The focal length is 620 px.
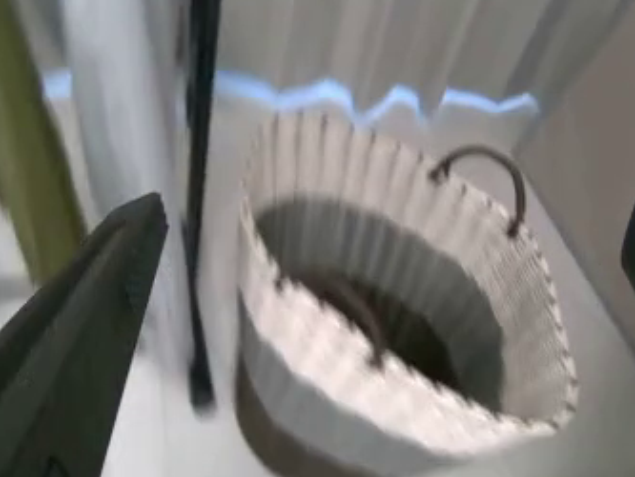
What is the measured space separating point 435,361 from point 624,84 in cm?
81.4

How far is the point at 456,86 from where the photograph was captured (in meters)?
1.680

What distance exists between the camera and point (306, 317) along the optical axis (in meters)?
0.675

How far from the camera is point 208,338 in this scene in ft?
3.740

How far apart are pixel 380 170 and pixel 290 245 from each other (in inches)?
8.31

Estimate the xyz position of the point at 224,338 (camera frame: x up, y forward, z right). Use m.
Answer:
(-0.184, 1.153, -0.174)

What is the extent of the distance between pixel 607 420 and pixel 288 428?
2.370ft

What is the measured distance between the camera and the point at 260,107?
153.4 cm

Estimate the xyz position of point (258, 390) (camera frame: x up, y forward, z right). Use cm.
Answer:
(-21.7, 89.5, -8.6)

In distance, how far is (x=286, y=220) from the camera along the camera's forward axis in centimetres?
99.6

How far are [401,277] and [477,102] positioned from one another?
907 mm

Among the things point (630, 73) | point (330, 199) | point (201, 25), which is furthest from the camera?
point (630, 73)

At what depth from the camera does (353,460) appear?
0.843 metres

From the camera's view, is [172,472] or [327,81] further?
[327,81]

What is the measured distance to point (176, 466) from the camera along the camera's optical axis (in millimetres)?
1011

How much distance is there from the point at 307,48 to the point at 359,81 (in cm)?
17.0

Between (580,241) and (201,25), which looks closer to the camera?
(201,25)

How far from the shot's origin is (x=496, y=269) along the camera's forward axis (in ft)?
2.908

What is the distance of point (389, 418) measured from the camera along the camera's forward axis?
0.723m

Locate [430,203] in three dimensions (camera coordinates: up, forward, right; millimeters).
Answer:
(54, 914, 167)

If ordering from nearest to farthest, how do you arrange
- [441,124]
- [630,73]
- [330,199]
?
[330,199] < [630,73] < [441,124]

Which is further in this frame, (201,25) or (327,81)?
(327,81)

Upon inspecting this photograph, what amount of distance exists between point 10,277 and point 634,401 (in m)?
1.260
